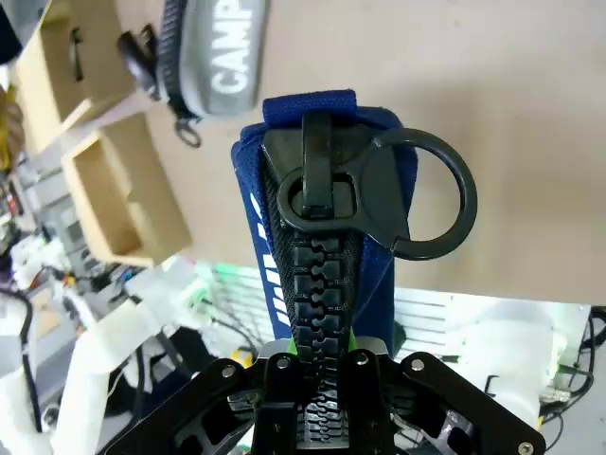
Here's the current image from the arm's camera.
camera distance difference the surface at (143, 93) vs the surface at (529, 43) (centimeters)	28.1
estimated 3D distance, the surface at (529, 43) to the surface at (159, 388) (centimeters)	308.8
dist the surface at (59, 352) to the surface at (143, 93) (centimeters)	406.9
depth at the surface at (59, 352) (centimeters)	316.3
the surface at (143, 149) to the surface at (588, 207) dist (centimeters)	58.2
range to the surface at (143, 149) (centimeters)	49.9
